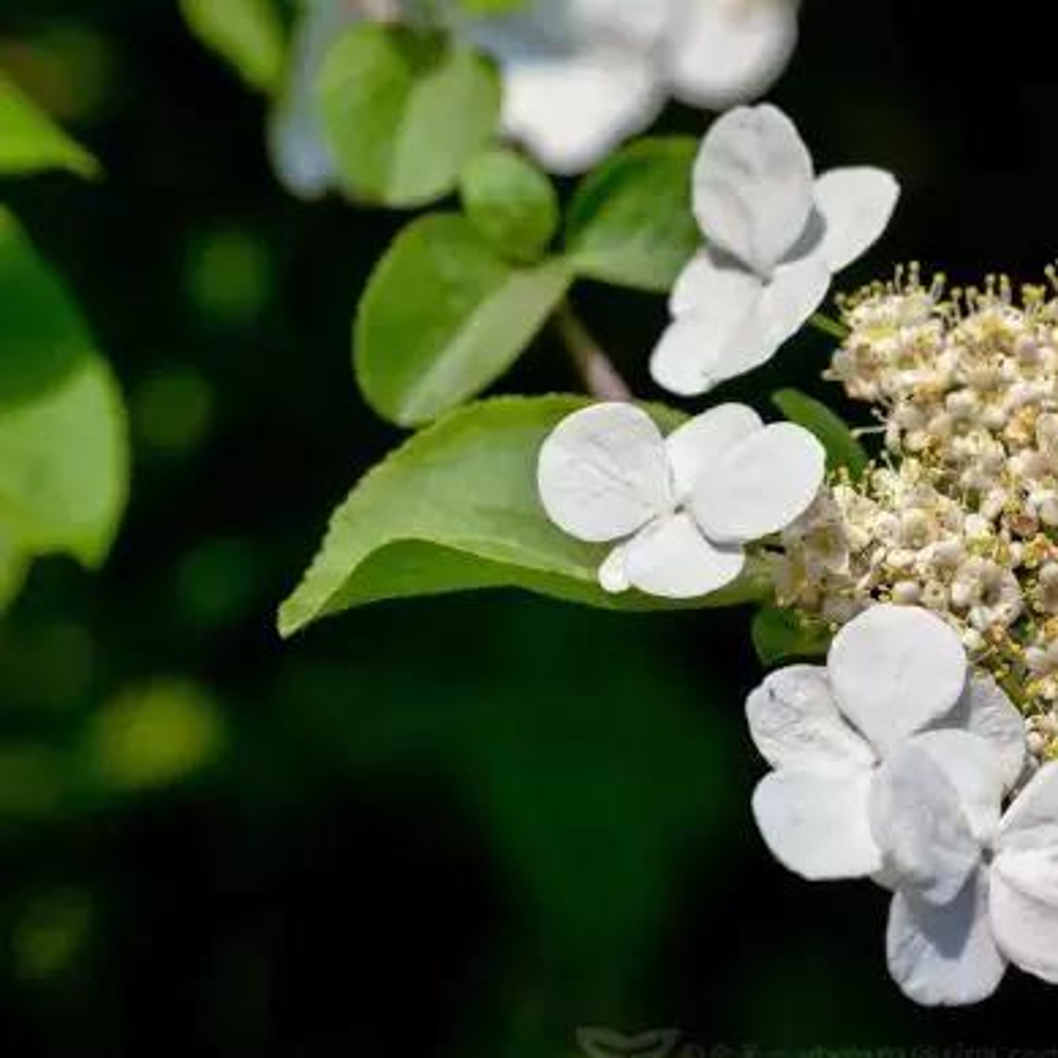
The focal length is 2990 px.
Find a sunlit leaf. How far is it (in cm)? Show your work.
Position in the image: (463, 520)
Edge pixels: (322, 548), (746, 575)
Apparent size = √((746 − 322)² + (575 − 548)²) = 425 px
Actual size ≈ 3.8 cm
Depth = focal length × actual size ÷ apparent size = 2990 × 3.8 ÷ 425 = 26.7 cm
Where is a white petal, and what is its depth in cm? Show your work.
Position in the image: (754, 186)
Edge pixels: (752, 110), (757, 270)
Apparent size = √((757 − 752)² + (270 − 110)²) = 160 px
Actual size ≈ 1.5 cm
Depth = focal length × actual size ÷ apparent size = 2990 × 1.5 ÷ 160 = 28.0 cm
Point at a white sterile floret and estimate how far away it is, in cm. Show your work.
Position in the image: (675, 490)
Edge pixels: (539, 496), (820, 488)
Apparent size = √((820 − 539)² + (496 − 488)²) = 281 px
Actual size ≈ 2.4 cm
Depth = focal length × actual size ÷ apparent size = 2990 × 2.4 ÷ 281 = 25.5 cm
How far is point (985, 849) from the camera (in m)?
0.25
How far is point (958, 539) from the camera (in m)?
0.26
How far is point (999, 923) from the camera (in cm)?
24.5
